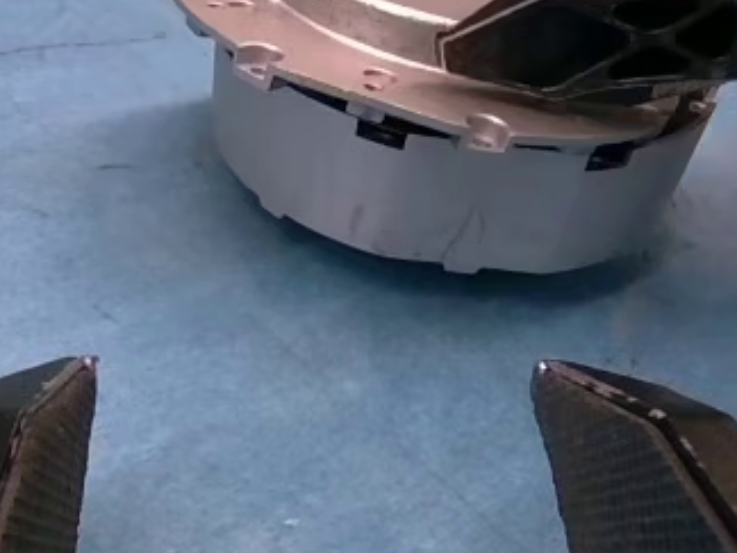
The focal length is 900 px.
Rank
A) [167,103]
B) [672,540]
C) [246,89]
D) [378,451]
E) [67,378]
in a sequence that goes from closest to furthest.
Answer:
[672,540]
[67,378]
[378,451]
[246,89]
[167,103]

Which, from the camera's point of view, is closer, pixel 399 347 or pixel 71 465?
pixel 71 465

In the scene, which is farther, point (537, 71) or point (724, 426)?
point (537, 71)

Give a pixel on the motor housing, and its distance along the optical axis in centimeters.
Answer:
(456,187), 14.4 centimeters

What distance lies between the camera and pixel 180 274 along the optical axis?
15.7 centimetres

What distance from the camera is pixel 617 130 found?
142 millimetres

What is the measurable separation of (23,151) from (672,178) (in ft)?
0.404

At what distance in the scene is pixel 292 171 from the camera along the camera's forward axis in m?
0.153

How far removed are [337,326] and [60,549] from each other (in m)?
0.069

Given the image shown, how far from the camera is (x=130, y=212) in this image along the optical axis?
0.169 meters

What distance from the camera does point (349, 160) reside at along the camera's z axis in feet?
0.478

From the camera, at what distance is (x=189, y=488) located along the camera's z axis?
4.72 inches

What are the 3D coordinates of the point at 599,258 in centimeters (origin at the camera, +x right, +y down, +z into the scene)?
(3.9, -0.3, 16.2)

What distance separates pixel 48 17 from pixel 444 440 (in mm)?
160

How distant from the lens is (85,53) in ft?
0.706

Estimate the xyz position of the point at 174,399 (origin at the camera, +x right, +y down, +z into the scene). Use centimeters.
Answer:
(-2.9, 1.9, 13.3)

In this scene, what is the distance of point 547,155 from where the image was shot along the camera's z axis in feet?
0.463

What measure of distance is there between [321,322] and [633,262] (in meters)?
0.070
